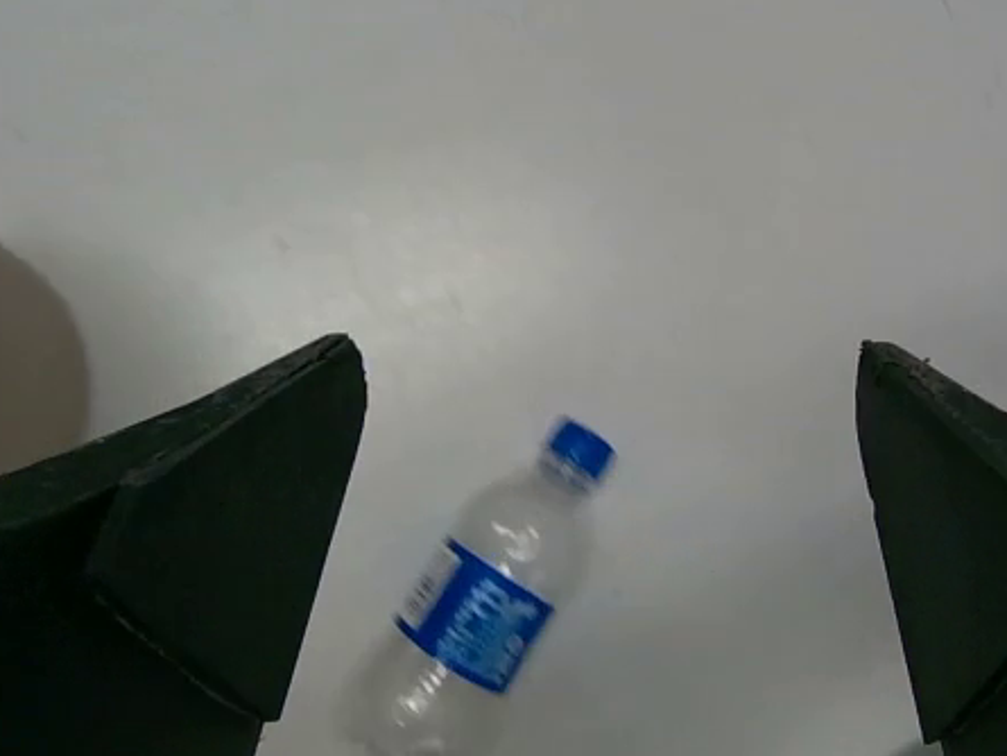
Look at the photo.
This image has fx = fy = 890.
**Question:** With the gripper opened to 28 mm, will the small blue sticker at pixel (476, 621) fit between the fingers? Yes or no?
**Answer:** no

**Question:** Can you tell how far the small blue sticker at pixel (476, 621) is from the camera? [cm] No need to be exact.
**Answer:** 36 cm

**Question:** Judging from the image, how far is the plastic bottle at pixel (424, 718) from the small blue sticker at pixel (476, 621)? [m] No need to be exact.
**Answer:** 0.05 m

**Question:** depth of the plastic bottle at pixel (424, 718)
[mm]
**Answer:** 367 mm

